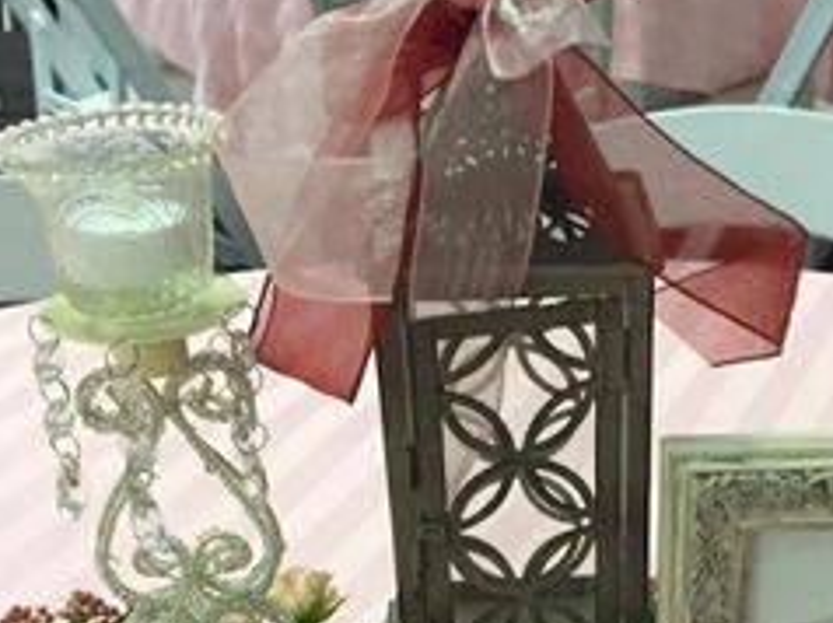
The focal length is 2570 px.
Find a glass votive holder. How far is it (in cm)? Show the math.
Location: (124, 218)
Edge pixels: (82, 113), (173, 337)
Apparent size = √((173 - 82)² + (337 - 113)²) = 242 px
Physical size ≈ 9.0 cm
Distance = focal length × physical size / apparent size = 2570 × 9.0 / 242 = 95.6 cm
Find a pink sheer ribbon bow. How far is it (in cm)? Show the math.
Location: (488, 152)
Edge pixels: (236, 187), (782, 215)
Apparent size = √((782 - 236)² + (215 - 187)²) = 547 px
Physical size ≈ 20.2 cm
Distance = focal length × physical size / apparent size = 2570 × 20.2 / 547 = 94.9 cm
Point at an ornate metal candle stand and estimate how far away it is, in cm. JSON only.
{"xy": [155, 407], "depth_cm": 96.8}
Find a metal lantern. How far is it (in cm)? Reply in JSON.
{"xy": [519, 453], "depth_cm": 101.1}
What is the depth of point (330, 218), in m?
0.95
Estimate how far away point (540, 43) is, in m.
0.92
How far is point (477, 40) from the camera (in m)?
0.93
